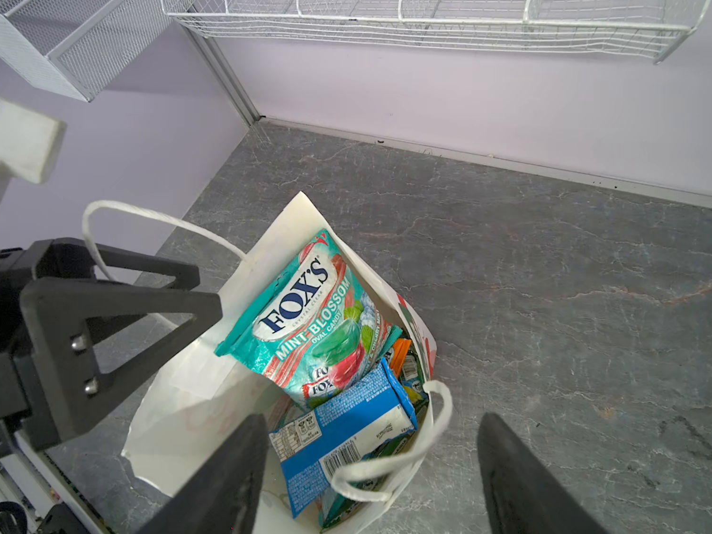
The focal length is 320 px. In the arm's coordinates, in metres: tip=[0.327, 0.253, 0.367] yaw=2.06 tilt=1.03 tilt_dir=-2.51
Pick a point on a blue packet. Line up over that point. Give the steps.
Blue packet: pixel (344, 429)
Spot straight below the gripper: (435, 451)
Error right in the picture ≈ -0.065 m
Error up in the picture ≈ 0.013 m
Picture right, in the arm's axes = (cos(yaw), sin(yaw)) = (cos(2.06), sin(2.06)) = (-0.470, 0.883)
Picture up, in the arm's axes = (-sin(yaw), cos(yaw)) = (-0.883, -0.470)
Move = error right × picture right + error up × picture up = -0.065 × (-0.470, 0.883) + 0.013 × (-0.883, -0.470) = (0.019, -0.064) m
New position = tip + move = (0.327, 0.253) + (0.019, -0.064) = (0.346, 0.189) m
Distance to move = √(0.019² + (-0.064)²) = 0.067 m
Lined up before the move (within 0.02 m)? 0.067 ≥ 0.02, so no
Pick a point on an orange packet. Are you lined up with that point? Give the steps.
Orange packet: pixel (398, 347)
Spot straight below the gripper: (435, 451)
Error right in the picture ≈ -0.019 m
Error up in the picture ≈ 0.080 m
Picture right, in the arm's axes = (cos(yaw), sin(yaw)) = (cos(2.06), sin(2.06)) = (-0.470, 0.883)
Picture up, in the arm's axes = (-sin(yaw), cos(yaw)) = (-0.883, -0.470)
Move = error right × picture right + error up × picture up = -0.019 × (-0.470, 0.883) + 0.080 × (-0.883, -0.470) = (-0.062, -0.054) m
New position = tip + move = (0.327, 0.253) + (-0.062, -0.054) = (0.265, 0.199) m
Distance to move = √((-0.062)² + (-0.054)²) = 0.082 m
Lined up (within 0.02 m)? 0.082 ≥ 0.02, so no
